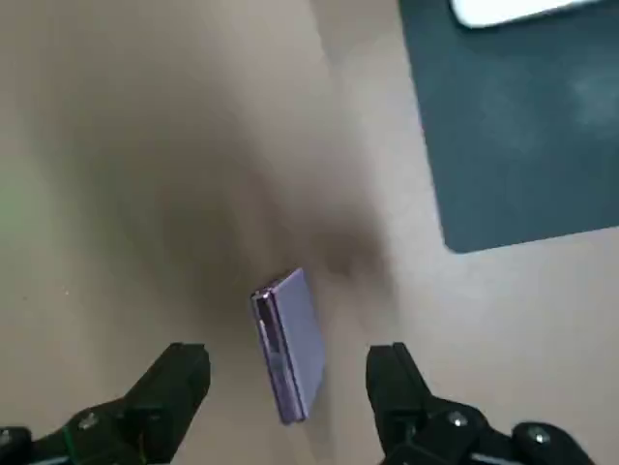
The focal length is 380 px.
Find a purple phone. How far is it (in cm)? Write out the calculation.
Pixel: (288, 329)
Endpoints: (276, 281), (309, 410)
Span in the image = √((309 − 276)² + (410 − 281)²) = 133 px
Physical span ≈ 7.2 cm
Distance from the camera = focal length × physical span / span in the image = 380 × 7.2 / 133 = 20.6 cm
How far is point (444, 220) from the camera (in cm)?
26.2
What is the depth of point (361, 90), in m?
0.27
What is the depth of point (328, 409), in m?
0.29
